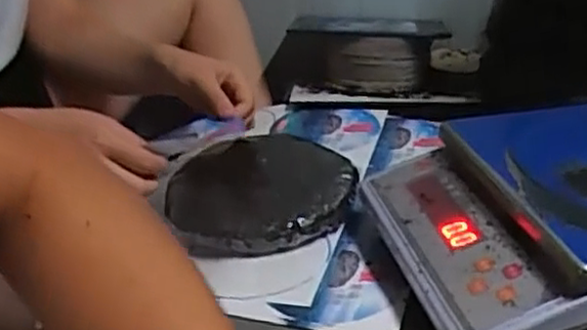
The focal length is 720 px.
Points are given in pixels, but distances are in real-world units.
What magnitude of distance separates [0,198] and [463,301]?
34.8 cm

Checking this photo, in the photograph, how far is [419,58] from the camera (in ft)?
3.287

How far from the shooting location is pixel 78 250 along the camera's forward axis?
0.367 m

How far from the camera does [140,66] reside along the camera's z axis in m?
0.911

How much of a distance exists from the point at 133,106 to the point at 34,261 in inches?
22.83

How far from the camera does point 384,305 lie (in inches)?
25.25

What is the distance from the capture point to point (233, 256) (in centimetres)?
72.1

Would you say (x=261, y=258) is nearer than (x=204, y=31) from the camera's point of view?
Yes

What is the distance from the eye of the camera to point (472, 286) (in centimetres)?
56.9

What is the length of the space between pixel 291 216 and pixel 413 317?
17.4 centimetres

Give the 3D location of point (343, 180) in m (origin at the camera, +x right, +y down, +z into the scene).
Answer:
(0.054, 0.017, 0.770)

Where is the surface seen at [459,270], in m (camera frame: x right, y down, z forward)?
(0.138, 0.088, 0.590)

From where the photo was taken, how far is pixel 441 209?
659mm

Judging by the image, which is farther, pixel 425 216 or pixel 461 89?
pixel 461 89

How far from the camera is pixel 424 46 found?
1.008 meters

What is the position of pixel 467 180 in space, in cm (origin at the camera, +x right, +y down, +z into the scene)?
(16.5, 1.5, 67.0)

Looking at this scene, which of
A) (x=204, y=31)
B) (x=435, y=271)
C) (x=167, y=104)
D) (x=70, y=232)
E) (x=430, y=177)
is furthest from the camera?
(x=204, y=31)

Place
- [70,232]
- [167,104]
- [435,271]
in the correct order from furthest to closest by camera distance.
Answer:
[167,104] > [435,271] > [70,232]

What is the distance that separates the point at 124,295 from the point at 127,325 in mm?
14

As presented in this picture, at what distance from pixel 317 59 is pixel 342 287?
448 millimetres

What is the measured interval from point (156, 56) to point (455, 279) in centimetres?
47.7

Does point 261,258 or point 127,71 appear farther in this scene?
point 127,71

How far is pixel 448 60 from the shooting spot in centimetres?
104.9
